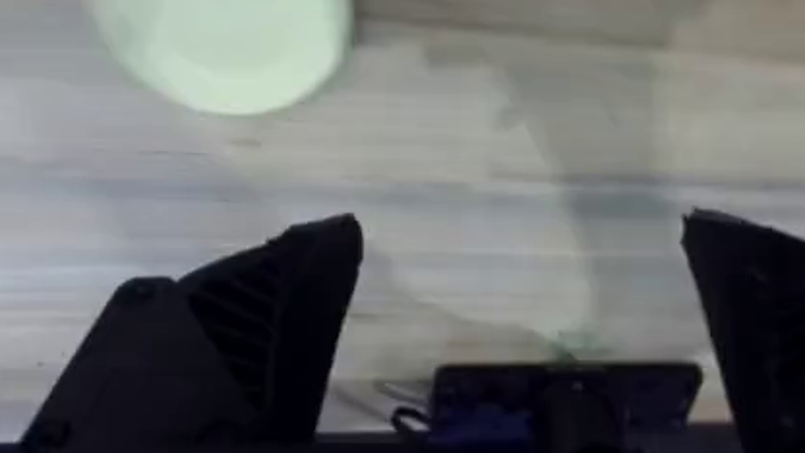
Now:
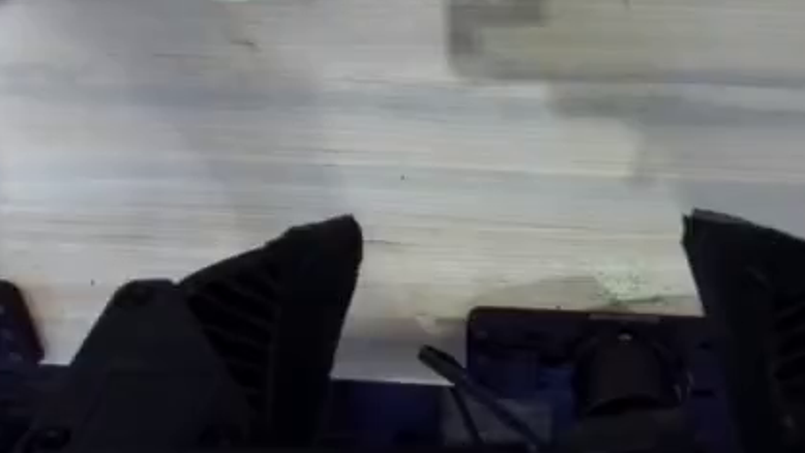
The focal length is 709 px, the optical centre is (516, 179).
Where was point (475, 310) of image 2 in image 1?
[440, 368]
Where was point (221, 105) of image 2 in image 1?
[211, 198]
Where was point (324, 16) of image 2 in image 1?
[331, 122]
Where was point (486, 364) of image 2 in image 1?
[451, 417]
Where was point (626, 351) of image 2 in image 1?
[580, 400]
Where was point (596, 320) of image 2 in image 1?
[553, 372]
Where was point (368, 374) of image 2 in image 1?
[330, 426]
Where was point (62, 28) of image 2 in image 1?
[36, 123]
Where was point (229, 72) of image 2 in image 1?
[224, 169]
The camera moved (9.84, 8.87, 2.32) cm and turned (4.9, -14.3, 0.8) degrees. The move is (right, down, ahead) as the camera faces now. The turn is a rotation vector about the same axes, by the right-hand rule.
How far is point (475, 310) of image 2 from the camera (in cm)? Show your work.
Match in image 1: (440, 368)
Lens distortion: small
With the camera's turn undone = (440, 368) rotated by (-4.9, 14.3, -0.8) degrees = (622, 436)
Shift in x = 622 - 475 = 147 px
Pixels from centre = 622 - 516 = 106 px
Depth = (focal length × move right - pixels from centre × move ahead) / shift = (709 × 9.84 - 106 × 2.32) / 147 = (6976.56 - 245.92) / 147 = 6730.64 / 147 = 45.8 cm
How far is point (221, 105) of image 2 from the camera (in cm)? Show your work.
Match in image 1: (211, 198)
Lens distortion: small
With the camera's turn undone = (211, 198) rotated by (-4.9, 14.3, -0.8) degrees = (404, 259)
Shift in x = 404 - 221 = 183 px
Pixels from centre = 404 - 516 = -112 px
Depth = (focal length × move right - pixels from centre × move ahead) / shift = (709 × 9.84 - (-112) × 2.32) / 183 = (6976.56 - (-259.84)) / 183 = 7236.4 / 183 = 39.5 cm
